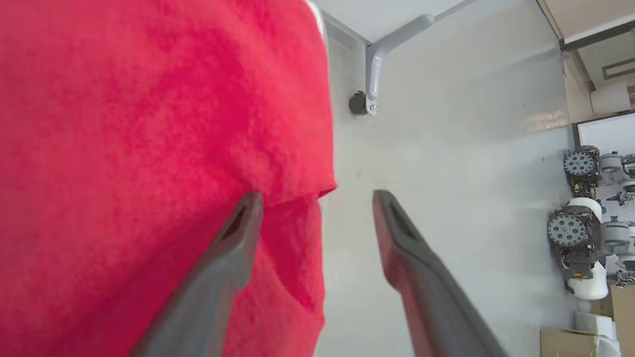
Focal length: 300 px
In three-dimensional space, how far apart are point (x=398, y=260) and point (x=384, y=207)? 2.2 centimeters
Give me the range from the camera to point (x=400, y=248). 8.1 centimeters
how far away is point (x=384, y=207) from the camera in this shot 9.8 centimeters
What's the depth of point (x=397, y=238) in this frame? 8.4 centimeters
how far is point (x=397, y=238) from point (x=423, y=251) in real life 0.8 centimeters
How far does point (x=398, y=260) lie from the point of view of this shot? 8.0 centimeters
depth of point (x=423, y=251) 7.9 centimeters
